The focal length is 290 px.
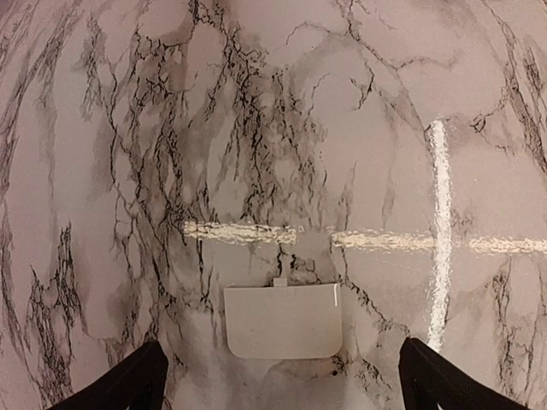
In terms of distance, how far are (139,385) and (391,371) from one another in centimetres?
11.7

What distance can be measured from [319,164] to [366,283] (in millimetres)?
63

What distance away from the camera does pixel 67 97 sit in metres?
0.174

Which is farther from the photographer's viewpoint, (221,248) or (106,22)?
(106,22)

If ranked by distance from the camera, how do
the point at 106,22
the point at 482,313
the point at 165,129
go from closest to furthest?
1. the point at 482,313
2. the point at 165,129
3. the point at 106,22

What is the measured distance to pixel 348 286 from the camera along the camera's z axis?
0.438ft

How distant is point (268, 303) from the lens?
0.414 ft

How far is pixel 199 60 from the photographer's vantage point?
161 millimetres

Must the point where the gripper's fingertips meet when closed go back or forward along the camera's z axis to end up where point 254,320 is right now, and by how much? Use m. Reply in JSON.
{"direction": "forward", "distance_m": 0.033}

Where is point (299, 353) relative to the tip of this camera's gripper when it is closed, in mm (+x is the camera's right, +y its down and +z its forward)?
(9, 15, 34)

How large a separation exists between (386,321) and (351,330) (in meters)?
0.018

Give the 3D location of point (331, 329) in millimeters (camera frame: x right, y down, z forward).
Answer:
(24, 55, 125)

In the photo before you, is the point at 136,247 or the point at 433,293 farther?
the point at 136,247

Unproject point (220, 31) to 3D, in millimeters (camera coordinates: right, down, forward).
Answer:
(-38, -118, 162)

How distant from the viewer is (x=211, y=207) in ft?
0.482

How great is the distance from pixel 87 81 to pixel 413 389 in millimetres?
268

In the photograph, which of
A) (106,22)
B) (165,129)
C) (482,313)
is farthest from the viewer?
(106,22)

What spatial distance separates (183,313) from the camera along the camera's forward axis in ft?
0.465

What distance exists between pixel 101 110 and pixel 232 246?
0.135 m

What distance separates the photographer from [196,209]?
0.148 meters

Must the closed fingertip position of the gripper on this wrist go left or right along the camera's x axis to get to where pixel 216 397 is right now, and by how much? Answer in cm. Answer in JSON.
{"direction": "left", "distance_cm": 3.5}

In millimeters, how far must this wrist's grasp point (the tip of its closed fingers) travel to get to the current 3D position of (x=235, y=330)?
40

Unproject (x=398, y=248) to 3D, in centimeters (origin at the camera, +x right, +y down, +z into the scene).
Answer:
(5.9, 1.9, 13.3)

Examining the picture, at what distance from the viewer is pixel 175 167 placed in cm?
15.2

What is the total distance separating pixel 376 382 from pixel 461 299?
0.061 m

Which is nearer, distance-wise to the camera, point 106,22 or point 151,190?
point 151,190

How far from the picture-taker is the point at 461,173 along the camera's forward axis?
5.22 inches
